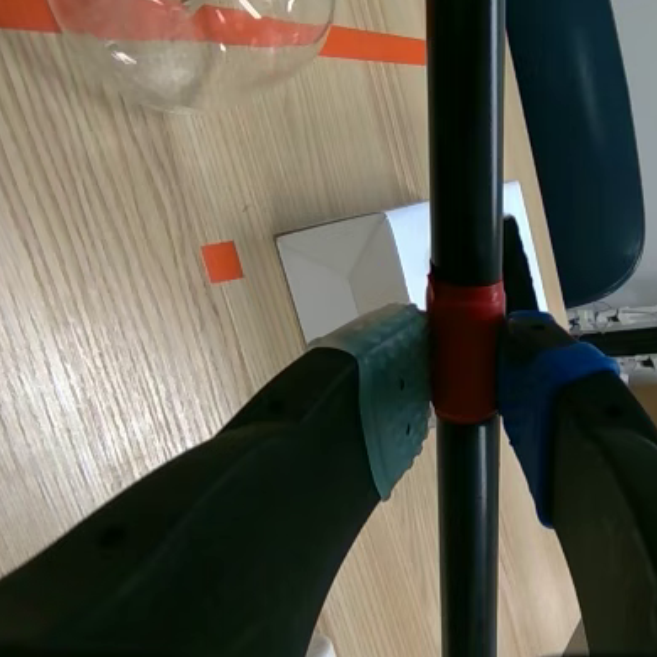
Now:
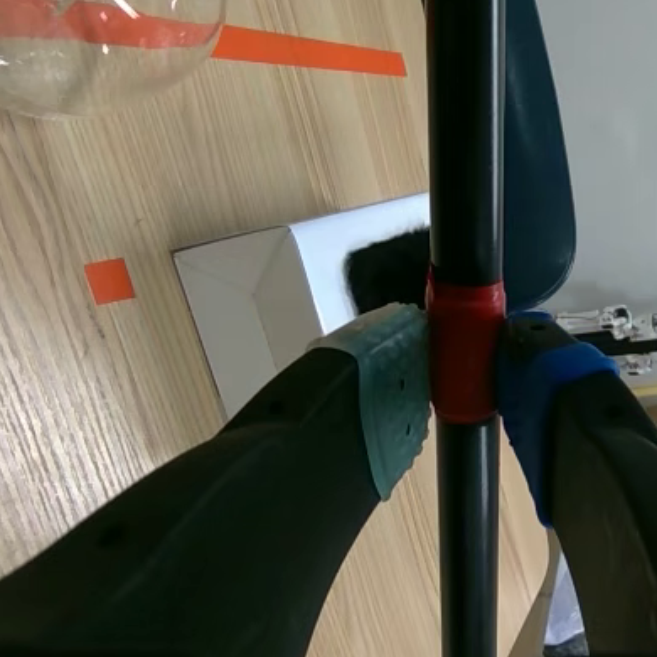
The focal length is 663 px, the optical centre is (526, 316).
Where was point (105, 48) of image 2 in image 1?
[223, 48]
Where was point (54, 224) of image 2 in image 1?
[177, 209]
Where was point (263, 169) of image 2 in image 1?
[354, 160]
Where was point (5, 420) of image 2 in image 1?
[137, 385]
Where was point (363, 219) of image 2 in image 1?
hidden
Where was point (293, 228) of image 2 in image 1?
[389, 214]
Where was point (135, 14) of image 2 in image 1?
[257, 15]
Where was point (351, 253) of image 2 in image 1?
hidden
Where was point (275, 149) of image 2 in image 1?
[365, 141]
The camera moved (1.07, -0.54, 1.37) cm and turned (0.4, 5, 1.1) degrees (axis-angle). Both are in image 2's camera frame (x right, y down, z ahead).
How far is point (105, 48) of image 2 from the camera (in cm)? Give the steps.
Same point in image 1: (223, 48)
Lens distortion: too large to triangulate
Estimated depth ≈ 29.6 cm
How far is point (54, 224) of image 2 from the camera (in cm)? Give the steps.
Same point in image 1: (177, 209)
Lens distortion: too large to triangulate
Estimated depth ≈ 27.8 cm
